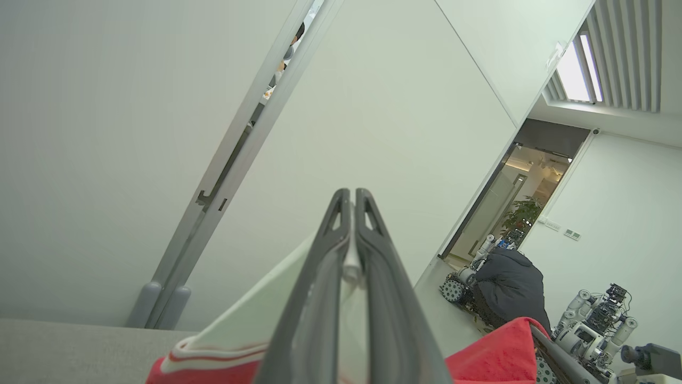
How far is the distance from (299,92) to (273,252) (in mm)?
462

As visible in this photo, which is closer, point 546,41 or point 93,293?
point 93,293

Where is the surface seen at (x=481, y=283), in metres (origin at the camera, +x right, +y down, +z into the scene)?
(1.318, 0.931, 2.401)

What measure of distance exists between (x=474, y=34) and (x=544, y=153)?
14.117 ft

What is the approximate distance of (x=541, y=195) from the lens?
3.951m

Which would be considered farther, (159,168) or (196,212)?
(196,212)

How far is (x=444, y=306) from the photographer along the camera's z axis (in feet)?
8.372

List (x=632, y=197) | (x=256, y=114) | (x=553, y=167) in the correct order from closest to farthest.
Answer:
(x=256, y=114)
(x=632, y=197)
(x=553, y=167)

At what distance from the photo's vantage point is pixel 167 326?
0.670m

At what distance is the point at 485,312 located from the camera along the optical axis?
2.332m

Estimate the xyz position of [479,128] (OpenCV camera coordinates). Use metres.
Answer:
(0.548, -0.220, 1.023)

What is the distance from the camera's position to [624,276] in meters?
2.864

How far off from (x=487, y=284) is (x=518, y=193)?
2.418 meters

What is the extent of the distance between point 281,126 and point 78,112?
0.384 m

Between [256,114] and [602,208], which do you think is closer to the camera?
[256,114]

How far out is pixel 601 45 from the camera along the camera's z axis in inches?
88.06

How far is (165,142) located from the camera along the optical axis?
0.538m

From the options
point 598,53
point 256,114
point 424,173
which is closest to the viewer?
point 256,114

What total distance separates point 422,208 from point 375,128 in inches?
17.06

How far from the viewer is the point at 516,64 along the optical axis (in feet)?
3.204

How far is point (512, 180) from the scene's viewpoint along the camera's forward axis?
4.218 m

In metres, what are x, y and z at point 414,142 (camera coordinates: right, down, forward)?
(0.251, -0.140, 0.881)

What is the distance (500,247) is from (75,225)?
311.5 centimetres
